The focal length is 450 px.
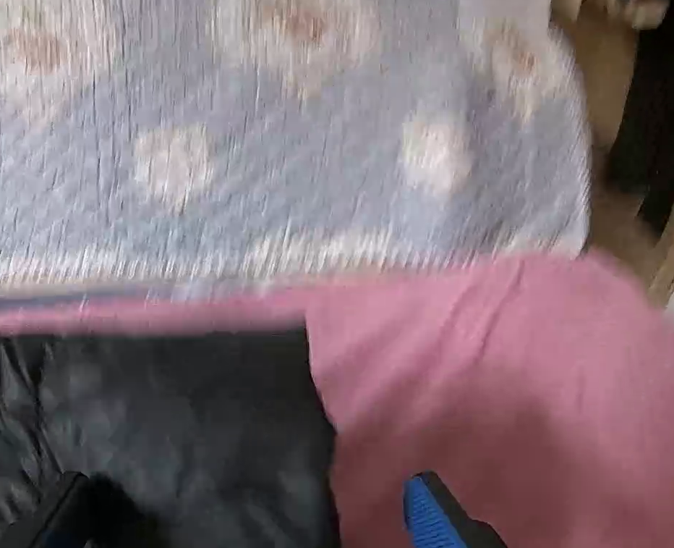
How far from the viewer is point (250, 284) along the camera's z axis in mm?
450

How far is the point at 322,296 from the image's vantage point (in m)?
0.439

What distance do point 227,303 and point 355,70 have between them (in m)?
0.301

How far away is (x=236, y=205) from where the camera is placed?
0.468 m

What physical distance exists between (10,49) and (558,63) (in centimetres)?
71.1

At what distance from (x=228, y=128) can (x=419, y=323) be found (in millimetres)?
284

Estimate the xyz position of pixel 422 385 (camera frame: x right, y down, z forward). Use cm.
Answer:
(6.3, 7.7, 30.8)

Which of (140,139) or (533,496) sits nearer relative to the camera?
(533,496)

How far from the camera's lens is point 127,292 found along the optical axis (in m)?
0.408

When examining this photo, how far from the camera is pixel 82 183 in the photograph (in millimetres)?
424

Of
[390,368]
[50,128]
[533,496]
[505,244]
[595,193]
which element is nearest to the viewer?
[533,496]

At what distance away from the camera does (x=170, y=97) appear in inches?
17.19

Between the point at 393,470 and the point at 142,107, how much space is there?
16.85 inches

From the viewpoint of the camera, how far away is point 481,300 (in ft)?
1.250

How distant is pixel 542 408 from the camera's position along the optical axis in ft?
0.900

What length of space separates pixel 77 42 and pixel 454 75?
0.437 m

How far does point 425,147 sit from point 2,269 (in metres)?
0.491

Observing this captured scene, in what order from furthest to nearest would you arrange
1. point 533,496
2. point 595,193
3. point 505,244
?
point 595,193 → point 505,244 → point 533,496

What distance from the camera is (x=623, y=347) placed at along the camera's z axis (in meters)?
0.309

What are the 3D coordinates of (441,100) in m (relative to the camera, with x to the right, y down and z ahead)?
(0.131, -0.210, 0.501)

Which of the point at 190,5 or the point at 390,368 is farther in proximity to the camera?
the point at 190,5

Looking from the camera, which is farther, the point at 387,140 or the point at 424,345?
the point at 387,140

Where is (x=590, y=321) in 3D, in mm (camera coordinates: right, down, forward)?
(221, 30, 339)
